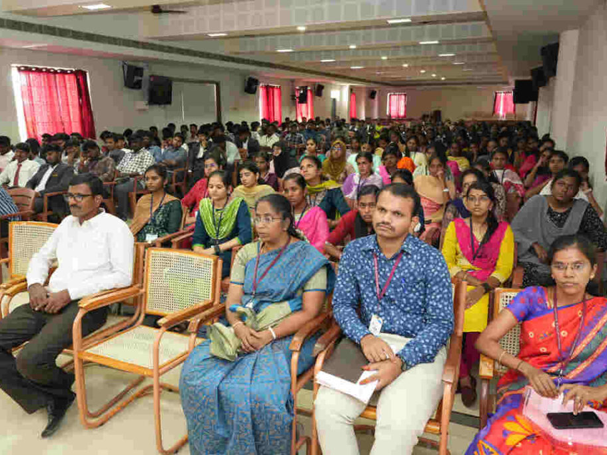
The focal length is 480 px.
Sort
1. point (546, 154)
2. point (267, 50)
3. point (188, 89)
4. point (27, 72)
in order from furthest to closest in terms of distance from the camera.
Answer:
point (188, 89), point (267, 50), point (27, 72), point (546, 154)

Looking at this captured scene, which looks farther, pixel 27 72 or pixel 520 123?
pixel 520 123

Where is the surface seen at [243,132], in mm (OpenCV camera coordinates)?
(-1183, -1863, 9436)

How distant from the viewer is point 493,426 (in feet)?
5.47

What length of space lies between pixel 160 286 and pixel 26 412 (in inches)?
35.8

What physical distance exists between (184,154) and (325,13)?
3.12 m

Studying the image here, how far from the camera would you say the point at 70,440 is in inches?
89.1

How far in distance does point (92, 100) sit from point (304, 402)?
29.9 ft

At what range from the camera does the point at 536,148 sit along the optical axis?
6.87 metres

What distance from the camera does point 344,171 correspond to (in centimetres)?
588

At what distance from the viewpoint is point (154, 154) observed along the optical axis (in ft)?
26.1

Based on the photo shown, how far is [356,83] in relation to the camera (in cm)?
2120

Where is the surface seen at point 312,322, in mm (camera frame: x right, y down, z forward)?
(37, 416, 2099)

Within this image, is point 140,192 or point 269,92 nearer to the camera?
point 140,192

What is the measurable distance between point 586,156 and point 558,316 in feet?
13.7

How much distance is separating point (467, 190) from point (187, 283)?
1733 millimetres

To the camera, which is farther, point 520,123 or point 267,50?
point 520,123

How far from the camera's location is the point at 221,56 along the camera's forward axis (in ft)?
37.5

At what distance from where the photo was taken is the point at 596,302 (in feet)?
5.93

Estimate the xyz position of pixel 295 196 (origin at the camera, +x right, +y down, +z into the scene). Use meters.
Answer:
(-0.06, -0.22, 3.37)

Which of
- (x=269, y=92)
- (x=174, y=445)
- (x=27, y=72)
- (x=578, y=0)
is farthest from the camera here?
(x=269, y=92)

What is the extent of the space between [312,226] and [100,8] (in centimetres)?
512

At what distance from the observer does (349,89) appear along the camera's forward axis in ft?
77.0
